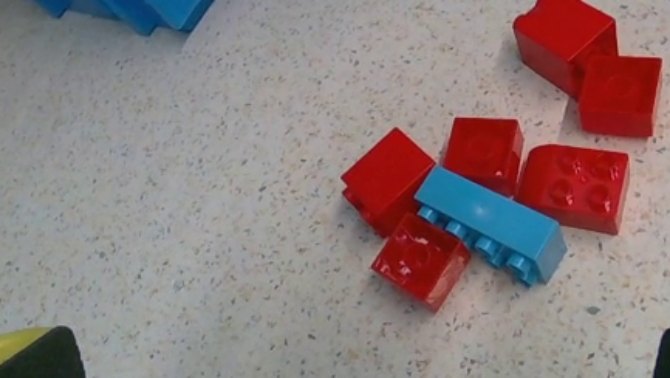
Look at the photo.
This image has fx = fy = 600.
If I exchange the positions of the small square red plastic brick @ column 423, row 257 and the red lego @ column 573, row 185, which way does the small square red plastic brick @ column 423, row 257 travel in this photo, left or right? right
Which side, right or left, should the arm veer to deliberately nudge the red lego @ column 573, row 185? right
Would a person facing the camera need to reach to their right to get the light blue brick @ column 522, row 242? no
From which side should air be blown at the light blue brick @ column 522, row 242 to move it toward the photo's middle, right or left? right
